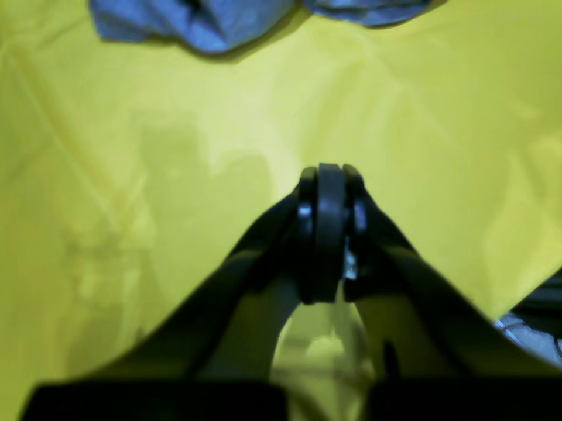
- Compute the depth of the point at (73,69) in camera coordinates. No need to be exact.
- 0.28 m.
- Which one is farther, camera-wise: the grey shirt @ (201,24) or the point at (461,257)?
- The grey shirt @ (201,24).
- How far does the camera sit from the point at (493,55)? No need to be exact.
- 0.24 m.
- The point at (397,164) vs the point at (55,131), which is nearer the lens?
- The point at (397,164).
